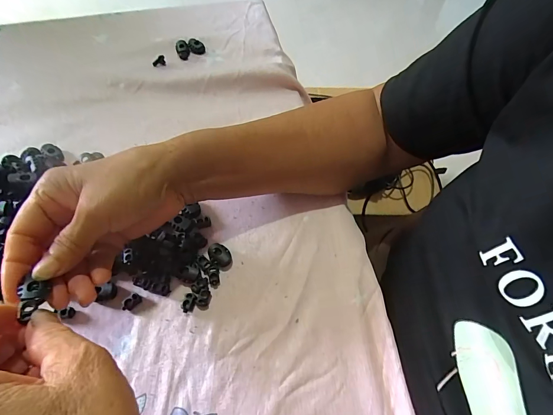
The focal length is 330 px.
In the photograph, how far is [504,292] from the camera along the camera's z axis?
17.9cm

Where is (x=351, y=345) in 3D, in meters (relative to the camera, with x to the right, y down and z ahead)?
(0.061, 0.112, 0.267)

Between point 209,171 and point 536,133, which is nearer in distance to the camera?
point 536,133

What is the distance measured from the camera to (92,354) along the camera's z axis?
16.7 cm

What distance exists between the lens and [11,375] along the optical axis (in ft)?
0.50

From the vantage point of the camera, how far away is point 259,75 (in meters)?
0.40

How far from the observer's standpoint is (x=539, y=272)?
16.9cm

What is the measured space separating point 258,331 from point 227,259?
0.220ft

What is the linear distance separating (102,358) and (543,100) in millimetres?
278

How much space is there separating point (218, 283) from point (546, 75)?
0.27 metres

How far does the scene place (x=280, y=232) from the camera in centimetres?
31.6

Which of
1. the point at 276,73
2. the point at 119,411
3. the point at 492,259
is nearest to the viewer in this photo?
the point at 119,411

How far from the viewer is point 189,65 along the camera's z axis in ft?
1.38

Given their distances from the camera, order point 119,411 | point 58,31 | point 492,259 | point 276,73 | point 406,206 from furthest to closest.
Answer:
point 406,206 → point 58,31 → point 276,73 → point 492,259 → point 119,411

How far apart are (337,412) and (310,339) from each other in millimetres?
54

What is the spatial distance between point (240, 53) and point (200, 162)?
25.1 centimetres

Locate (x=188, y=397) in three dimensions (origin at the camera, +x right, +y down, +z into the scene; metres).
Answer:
(-0.066, 0.142, 0.246)

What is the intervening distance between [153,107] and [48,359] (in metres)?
0.29

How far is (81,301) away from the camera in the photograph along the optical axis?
22.0 cm

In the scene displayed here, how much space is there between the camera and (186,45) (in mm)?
428

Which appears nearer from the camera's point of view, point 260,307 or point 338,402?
point 338,402

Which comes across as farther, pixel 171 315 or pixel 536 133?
pixel 171 315

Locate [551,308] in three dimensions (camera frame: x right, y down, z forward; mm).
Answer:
(138, 51, 165)
